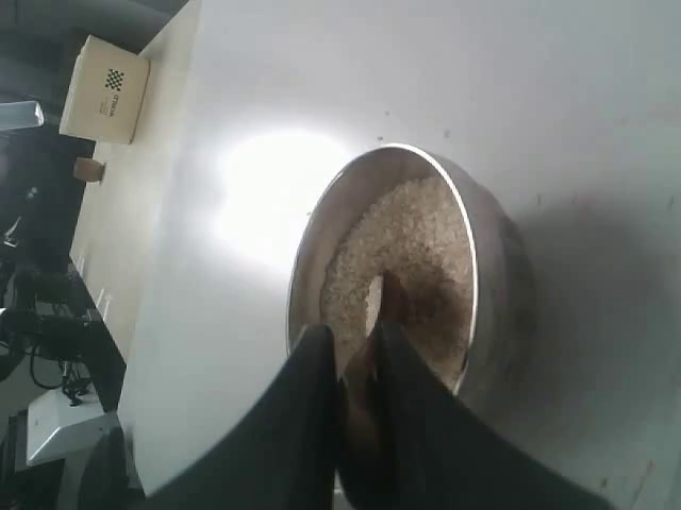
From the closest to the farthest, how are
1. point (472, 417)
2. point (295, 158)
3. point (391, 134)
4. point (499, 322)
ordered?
point (472, 417) → point (499, 322) → point (391, 134) → point (295, 158)

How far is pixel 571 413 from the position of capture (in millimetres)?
212

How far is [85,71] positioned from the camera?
137.0 cm

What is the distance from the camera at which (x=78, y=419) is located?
153.0 centimetres

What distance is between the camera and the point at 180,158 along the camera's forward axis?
90.4cm

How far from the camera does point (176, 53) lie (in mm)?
1149

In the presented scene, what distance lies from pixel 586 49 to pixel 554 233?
0.09m

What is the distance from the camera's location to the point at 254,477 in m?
0.07

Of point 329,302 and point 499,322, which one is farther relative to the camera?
point 329,302

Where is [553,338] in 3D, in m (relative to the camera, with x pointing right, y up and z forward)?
(0.092, -0.046, 0.225)

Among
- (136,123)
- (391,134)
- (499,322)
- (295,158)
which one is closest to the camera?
(499,322)

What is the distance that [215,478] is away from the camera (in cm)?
6.5

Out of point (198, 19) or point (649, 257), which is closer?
point (649, 257)

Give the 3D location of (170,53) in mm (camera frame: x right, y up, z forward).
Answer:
(-383, 407, 1203)

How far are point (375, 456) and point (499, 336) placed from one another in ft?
0.35

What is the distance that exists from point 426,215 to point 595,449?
118 mm

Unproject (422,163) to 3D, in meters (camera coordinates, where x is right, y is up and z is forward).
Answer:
(0.037, 0.031, 0.233)

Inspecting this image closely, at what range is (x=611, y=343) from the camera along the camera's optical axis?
20.4 cm

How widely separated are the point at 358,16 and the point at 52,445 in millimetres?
1521

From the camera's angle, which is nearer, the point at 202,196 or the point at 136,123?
the point at 202,196

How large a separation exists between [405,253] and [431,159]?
61mm

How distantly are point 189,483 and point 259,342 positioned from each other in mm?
426

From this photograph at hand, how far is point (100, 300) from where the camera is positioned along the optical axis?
4.403ft
